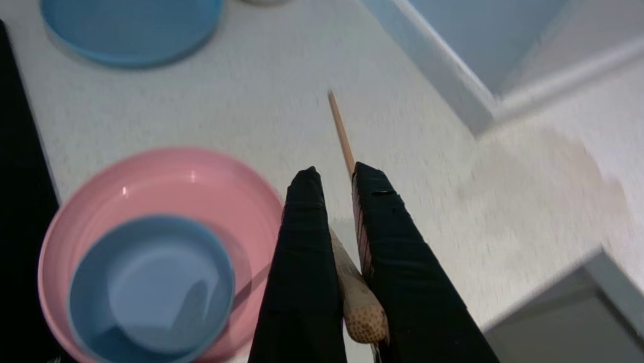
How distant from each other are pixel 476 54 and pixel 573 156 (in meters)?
0.17

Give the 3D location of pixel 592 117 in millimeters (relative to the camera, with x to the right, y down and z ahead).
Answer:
(344, -82, 522)

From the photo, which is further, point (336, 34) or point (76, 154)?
point (336, 34)

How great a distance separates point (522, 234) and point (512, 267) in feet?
0.13

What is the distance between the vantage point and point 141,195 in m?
0.37

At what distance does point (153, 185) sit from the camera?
1.240 feet

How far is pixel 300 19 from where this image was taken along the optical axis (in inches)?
21.77

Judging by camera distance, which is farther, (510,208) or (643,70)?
(643,70)

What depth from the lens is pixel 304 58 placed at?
515 millimetres

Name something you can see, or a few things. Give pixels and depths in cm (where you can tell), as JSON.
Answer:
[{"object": "blue-grey bowl", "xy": [152, 285], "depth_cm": 31.5}, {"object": "light blue plate", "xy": [131, 13], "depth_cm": 50.7}, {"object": "salmon-pink plate", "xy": [161, 174], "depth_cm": 38.1}, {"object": "single wooden chopstick", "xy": [355, 303]}]

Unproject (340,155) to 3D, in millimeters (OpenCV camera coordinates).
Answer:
(19, -28, 443)

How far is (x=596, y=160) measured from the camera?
0.48 metres

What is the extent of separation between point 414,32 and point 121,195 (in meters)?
0.39

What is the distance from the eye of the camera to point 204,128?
436 mm

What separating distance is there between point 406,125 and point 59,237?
1.214 ft

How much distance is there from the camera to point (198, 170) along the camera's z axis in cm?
38.9

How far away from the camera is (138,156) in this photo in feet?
1.22
